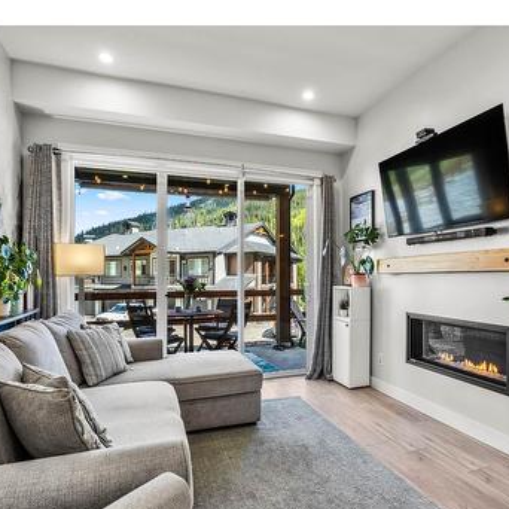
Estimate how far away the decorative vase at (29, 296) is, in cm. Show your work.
Edges: (29, 285), (28, 311)
Physical span ≈ 23.2 cm
Apparent span = √((29 - 28)² + (311 - 285)²) = 26 px
Focal length ≈ 370 px
Depth = focal length × physical span / apparent span = 370 × 23.2 / 26 = 330.2 cm
